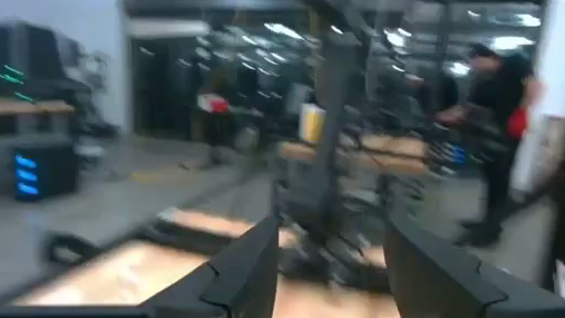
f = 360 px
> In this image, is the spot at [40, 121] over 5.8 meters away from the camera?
no
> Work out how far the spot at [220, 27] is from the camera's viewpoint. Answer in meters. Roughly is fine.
4.81 meters
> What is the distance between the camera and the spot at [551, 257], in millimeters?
485 millimeters
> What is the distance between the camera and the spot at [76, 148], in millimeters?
3377 millimeters
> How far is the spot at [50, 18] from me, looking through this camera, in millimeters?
4362 millimeters
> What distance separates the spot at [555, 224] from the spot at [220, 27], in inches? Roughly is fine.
191 inches
